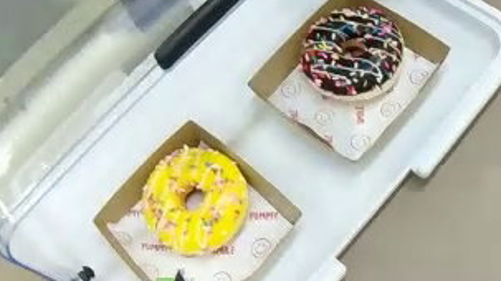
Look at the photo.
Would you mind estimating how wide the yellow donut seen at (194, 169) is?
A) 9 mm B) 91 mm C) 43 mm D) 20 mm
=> B)
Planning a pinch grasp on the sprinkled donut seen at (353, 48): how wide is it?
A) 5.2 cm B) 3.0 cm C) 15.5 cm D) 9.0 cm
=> D)
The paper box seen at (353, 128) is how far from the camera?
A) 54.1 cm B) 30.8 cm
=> A)
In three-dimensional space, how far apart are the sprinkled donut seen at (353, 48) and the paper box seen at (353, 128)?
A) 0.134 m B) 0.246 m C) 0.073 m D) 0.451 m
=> C)
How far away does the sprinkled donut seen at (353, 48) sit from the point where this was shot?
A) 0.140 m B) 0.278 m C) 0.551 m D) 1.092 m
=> C)
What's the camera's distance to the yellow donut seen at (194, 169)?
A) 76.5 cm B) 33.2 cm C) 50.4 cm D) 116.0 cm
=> C)
